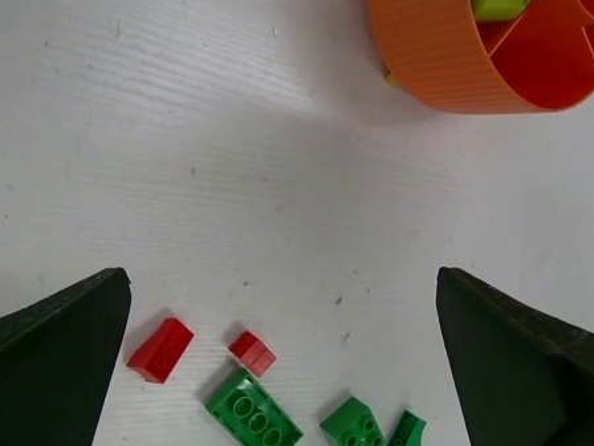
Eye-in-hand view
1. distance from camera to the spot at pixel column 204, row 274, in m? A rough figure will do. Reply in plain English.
Seen from the camera, the spot at pixel column 204, row 274 lies at a depth of 0.30 m.
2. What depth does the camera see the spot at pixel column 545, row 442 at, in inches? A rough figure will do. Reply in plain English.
The spot at pixel column 545, row 442 sits 3 in from the camera.
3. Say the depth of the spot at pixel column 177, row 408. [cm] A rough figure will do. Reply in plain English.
From the viewpoint of this photo, the spot at pixel column 177, row 408 is 30 cm away.
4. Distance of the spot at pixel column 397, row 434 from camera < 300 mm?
No
